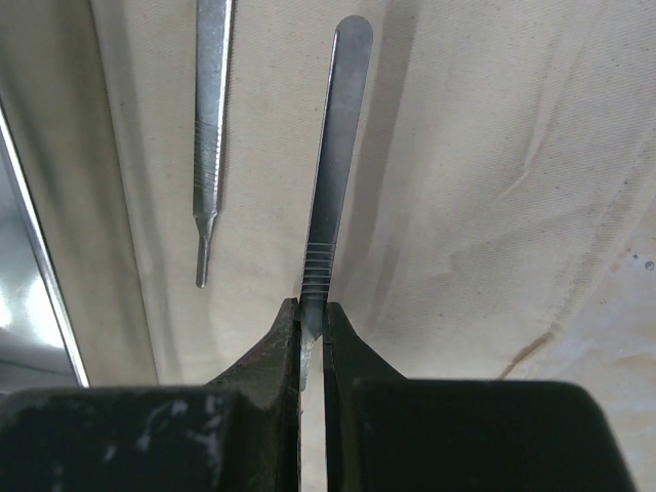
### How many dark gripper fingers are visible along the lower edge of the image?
There are two dark gripper fingers.

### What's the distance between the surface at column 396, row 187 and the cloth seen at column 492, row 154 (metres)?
Approximately 0.029 m.

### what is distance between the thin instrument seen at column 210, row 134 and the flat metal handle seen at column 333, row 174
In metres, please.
Approximately 0.045 m.

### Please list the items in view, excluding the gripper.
Two slim metal instruments, beige cloth, shiny metal object

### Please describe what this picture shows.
A black gripper is positioned at the lower end of a slim metal instrument above a beige cloth, with a similar instrument nearby and part of a shiny metal object at the left edge.

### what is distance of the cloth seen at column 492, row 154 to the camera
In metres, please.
Approximately 0.115 m.

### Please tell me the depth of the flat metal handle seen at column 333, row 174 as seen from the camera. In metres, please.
Approximately 0.109 m.

